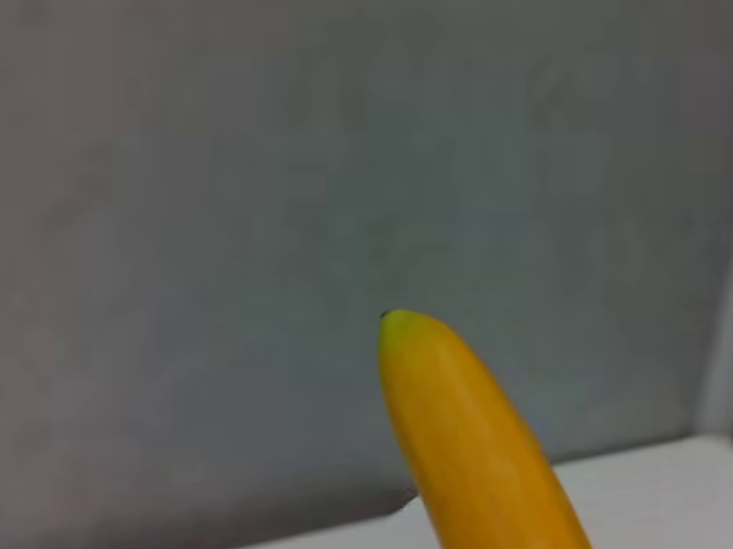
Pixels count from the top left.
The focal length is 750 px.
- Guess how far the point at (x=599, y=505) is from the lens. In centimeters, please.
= 68.5
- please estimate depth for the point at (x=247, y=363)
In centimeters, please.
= 59.7
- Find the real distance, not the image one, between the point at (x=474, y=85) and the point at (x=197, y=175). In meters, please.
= 0.234
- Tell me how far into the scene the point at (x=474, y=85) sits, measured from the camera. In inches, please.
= 23.9
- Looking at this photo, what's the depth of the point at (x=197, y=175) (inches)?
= 21.2
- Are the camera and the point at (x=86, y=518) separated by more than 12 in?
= yes
